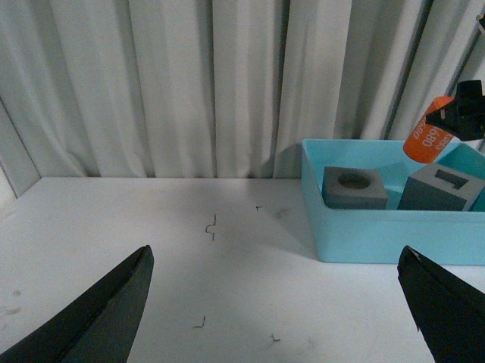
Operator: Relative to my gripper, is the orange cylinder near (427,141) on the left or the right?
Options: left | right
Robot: right
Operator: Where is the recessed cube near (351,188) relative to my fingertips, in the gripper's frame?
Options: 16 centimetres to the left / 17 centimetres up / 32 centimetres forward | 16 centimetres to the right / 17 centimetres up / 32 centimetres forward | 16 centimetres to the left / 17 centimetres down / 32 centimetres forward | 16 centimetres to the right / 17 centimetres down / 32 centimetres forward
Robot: 16 centimetres to the right / 17 centimetres down / 32 centimetres forward
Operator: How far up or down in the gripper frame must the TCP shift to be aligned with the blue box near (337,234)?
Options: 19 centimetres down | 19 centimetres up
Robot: 19 centimetres down
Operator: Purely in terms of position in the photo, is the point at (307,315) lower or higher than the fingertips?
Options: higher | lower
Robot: lower
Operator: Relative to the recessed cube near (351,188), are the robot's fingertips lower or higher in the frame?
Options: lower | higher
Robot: lower
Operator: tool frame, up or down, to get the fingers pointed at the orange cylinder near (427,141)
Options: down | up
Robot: down
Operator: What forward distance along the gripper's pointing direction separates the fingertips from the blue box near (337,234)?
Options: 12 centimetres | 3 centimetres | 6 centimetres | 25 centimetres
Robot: 25 centimetres
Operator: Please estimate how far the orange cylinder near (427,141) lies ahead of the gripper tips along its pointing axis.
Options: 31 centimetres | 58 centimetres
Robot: 31 centimetres
